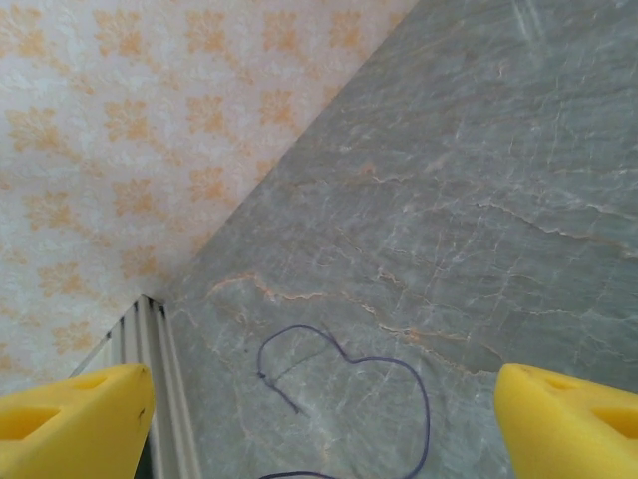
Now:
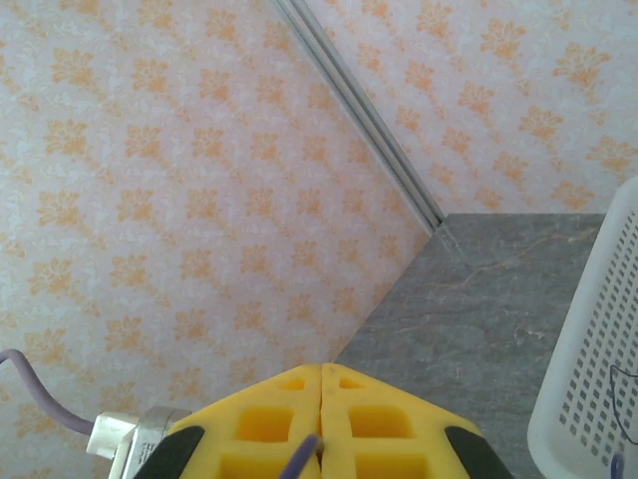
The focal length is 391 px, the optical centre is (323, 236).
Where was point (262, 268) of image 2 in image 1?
out of view
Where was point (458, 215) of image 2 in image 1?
out of view
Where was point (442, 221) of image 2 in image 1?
out of view
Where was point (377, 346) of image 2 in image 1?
[384, 76]
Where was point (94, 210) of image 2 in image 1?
out of view
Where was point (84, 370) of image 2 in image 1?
out of view
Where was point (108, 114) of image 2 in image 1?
out of view
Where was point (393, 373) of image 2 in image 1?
[402, 97]
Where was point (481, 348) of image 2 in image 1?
[546, 31]
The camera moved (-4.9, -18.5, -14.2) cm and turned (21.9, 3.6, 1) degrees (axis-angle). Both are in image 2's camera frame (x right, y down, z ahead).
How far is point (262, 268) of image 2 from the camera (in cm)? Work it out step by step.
Same point in image 1: out of view, so can't triangulate
Estimated depth ≈ 65.9 cm
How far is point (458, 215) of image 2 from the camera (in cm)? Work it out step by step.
Same point in image 1: out of view, so can't triangulate
Estimated depth ≈ 77.2 cm
